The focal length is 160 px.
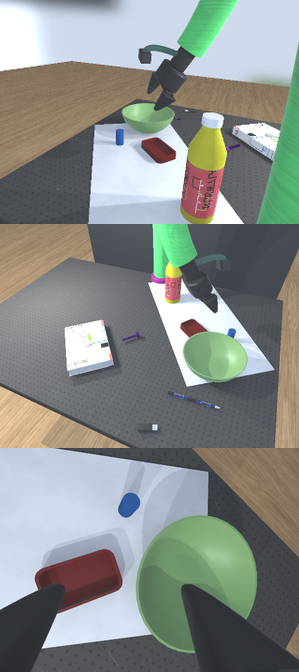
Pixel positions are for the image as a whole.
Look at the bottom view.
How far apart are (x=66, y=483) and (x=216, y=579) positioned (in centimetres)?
25.7

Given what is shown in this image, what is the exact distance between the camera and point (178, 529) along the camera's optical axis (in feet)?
0.705

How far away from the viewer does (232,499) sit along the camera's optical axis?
0.281 metres

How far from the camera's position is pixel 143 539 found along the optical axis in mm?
237

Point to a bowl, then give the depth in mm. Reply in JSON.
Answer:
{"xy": [198, 564], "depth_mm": 263}

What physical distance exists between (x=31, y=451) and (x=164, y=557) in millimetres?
219

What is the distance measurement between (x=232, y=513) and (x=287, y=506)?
1241 millimetres

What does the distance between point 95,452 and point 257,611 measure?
1.245 feet

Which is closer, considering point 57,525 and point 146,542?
point 57,525

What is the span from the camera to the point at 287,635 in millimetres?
342

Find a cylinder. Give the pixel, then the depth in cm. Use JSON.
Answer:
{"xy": [128, 505], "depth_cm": 18.6}

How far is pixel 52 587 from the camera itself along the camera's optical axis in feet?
0.296

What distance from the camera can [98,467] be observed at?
0.211 meters

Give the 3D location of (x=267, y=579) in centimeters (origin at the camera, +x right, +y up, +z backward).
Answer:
(22.2, -3.5, -31.8)

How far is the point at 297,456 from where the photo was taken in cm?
116.1

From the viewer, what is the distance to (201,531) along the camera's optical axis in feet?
0.755

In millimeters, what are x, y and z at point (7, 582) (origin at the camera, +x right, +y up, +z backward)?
(-173, -26, -190)

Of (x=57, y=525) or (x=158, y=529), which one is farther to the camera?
(x=158, y=529)

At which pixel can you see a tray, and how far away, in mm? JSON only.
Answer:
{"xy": [82, 578], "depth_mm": 213}
